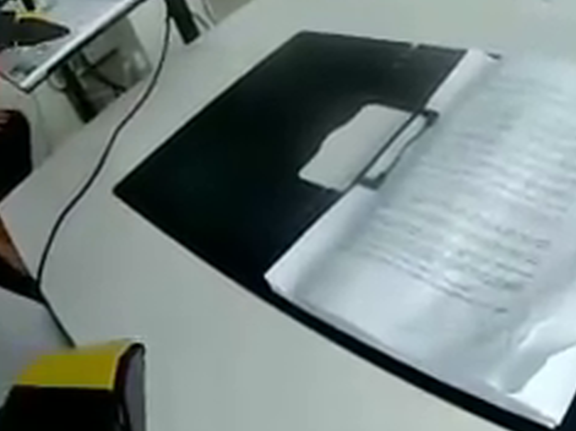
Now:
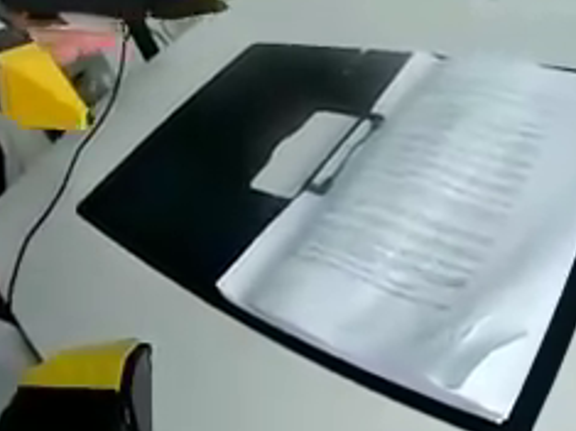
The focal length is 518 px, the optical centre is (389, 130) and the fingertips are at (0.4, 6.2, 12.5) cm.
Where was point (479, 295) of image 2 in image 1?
[536, 299]
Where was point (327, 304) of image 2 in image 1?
[382, 302]
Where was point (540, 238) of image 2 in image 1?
out of view
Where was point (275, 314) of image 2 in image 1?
[327, 309]
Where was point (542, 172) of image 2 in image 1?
out of view
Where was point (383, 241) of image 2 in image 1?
[440, 240]
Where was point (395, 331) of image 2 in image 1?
[453, 332]
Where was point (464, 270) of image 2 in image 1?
[521, 273]
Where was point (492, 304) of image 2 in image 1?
[549, 308]
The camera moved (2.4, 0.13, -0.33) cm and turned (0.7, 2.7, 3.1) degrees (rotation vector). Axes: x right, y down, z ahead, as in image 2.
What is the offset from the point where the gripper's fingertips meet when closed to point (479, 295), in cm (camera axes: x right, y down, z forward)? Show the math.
Match in image 1: (536, 299)
Lens distortion: too large to triangulate
Depth ≈ 28.0 cm
Right of the camera ≈ 5.1 cm
Down from the camera ≈ 9.3 cm
From the fingertips = (right, down, depth) - fingertips = (5.1, 9.3, 28.0) - (0.4, 6.2, 12.5) = (4.7, 3.1, 15.5) cm
Between the fingers? no
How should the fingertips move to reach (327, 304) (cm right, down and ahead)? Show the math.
Match in image 1: (382, 302)
Lens distortion: small
Corrected for the turn = (382, 302) rotated by (-0.7, -2.7, -3.1) degrees = (367, 310)
Shift in x = 367 - 327 = 40 px
Pixels from centre = 367 - 389 = -22 px
Depth = (focal length * move right - pixels from centre * move ahead) / shift = (518 * 2.4 - (-22) * (-0.33)) / 40 = (1243.2 - 7.26) / 40 = 1235.94 / 40 = 30.9 cm
Right of the camera ≈ -3.9 cm
Down from the camera ≈ 10.8 cm
From the fingertips = (right, down, depth) - fingertips = (-3.9, 10.8, 30.9) - (0.4, 6.2, 12.5) = (-4.3, 4.6, 18.4) cm
Between the fingers? no
